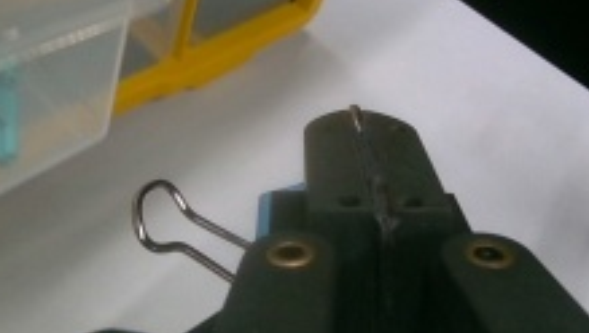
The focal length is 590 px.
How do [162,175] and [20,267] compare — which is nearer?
[20,267]

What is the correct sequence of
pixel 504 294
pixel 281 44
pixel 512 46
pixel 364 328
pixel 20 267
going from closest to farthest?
pixel 504 294 → pixel 364 328 → pixel 20 267 → pixel 281 44 → pixel 512 46

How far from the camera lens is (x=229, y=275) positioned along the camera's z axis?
1.013 feet

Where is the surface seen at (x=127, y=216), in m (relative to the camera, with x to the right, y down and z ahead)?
(-0.088, 0.026, 0.312)

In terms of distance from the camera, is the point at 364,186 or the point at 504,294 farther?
the point at 364,186

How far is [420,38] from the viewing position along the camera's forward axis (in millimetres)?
506

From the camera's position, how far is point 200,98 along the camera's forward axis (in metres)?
0.380

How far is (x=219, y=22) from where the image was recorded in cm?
37.9

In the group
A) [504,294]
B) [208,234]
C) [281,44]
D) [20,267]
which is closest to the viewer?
[504,294]

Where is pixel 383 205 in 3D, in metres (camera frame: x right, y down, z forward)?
(0.013, 0.006, 0.086)

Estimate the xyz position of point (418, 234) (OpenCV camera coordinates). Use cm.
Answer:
(1.7, 0.9, 8.2)

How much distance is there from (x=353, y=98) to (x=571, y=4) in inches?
26.35

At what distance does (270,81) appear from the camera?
409mm

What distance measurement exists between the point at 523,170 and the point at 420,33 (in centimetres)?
15.3

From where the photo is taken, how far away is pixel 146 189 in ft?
1.061

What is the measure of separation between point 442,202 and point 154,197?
0.259 meters

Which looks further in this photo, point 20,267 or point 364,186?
point 20,267

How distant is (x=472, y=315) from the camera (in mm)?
64

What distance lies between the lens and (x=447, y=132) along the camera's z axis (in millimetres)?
438

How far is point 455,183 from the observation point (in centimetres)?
40.7

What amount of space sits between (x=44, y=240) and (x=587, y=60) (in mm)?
912

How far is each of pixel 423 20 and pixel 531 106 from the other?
4.81 inches
